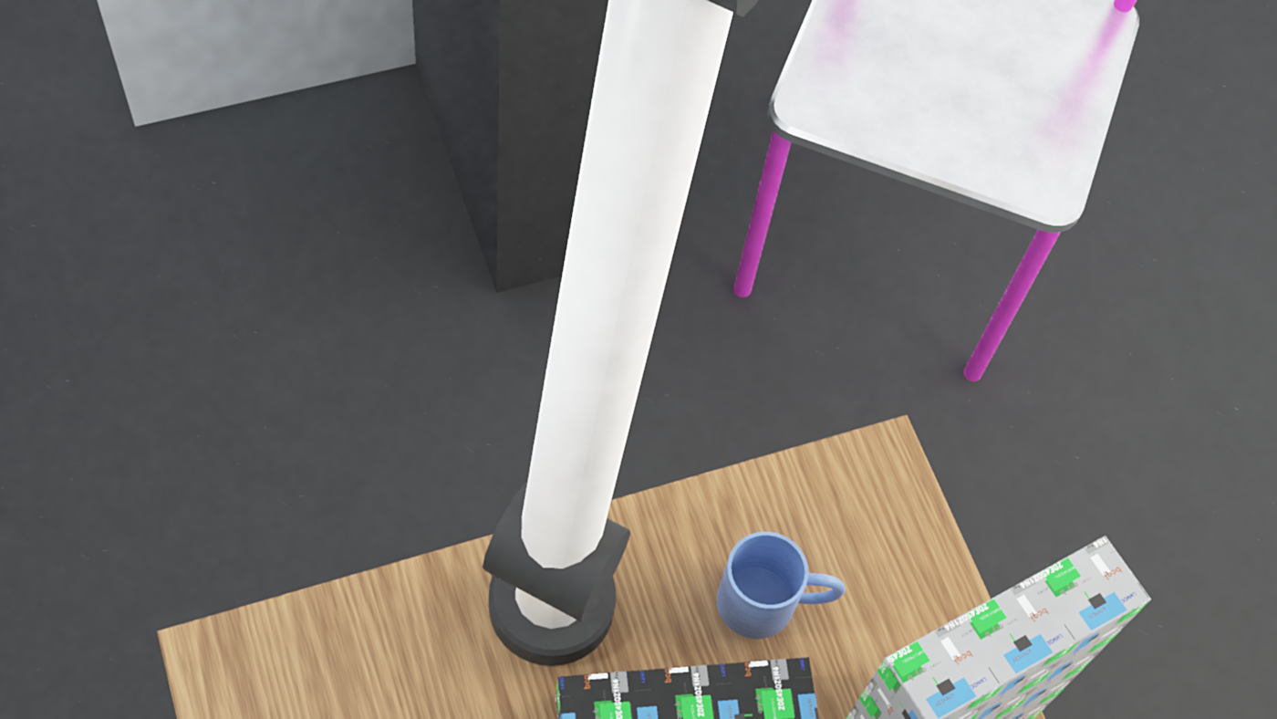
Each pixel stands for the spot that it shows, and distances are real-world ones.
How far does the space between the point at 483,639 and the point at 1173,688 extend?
1.36m

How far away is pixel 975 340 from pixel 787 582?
129.0 cm

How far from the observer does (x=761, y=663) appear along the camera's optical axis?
4.696 feet

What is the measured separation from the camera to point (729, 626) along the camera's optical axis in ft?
4.92

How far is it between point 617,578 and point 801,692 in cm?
19.5

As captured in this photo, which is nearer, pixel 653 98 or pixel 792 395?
pixel 653 98

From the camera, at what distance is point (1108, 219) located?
2.85m

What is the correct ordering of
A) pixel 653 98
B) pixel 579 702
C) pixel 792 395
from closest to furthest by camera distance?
pixel 653 98 < pixel 579 702 < pixel 792 395

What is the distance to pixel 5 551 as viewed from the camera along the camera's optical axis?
7.990 ft

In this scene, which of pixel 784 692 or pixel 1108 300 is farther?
pixel 1108 300

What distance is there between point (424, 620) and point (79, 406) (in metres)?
1.25

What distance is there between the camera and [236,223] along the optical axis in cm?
271.4

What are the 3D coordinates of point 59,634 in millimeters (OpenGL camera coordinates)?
(-795, -378, -2386)

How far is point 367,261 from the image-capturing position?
2.70 m

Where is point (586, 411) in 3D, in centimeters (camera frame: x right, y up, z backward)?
(-3.5, -3.4, -115.6)

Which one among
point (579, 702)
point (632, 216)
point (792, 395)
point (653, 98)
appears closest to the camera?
point (653, 98)

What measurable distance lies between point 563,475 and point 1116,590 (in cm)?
39.8

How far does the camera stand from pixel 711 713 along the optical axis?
1.41 m

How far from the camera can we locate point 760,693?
141.9 centimetres

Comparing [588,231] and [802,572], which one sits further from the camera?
[802,572]

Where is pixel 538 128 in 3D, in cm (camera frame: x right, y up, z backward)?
(-13.4, 31.1, -233.6)

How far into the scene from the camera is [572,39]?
219.0cm

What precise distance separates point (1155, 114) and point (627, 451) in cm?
111.7
